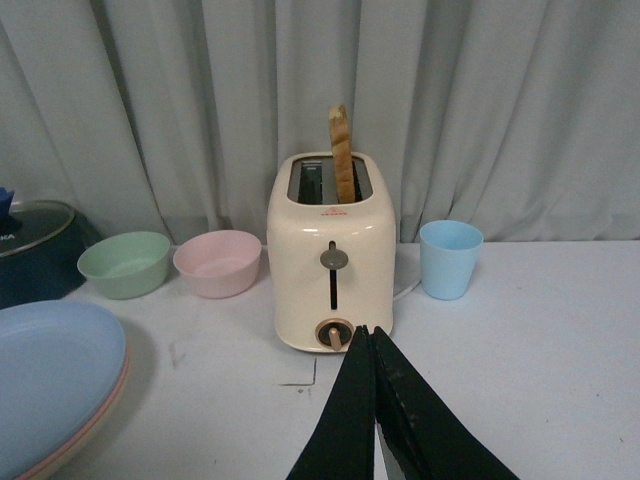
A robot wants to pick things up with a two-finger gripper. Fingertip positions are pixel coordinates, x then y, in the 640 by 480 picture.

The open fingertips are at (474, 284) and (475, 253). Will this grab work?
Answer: Yes

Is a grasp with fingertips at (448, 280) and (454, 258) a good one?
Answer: Yes

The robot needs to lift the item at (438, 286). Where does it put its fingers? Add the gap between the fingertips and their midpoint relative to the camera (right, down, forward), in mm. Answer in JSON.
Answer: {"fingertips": [[410, 261], [486, 272]], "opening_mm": 89, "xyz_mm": [154, 27, 482]}

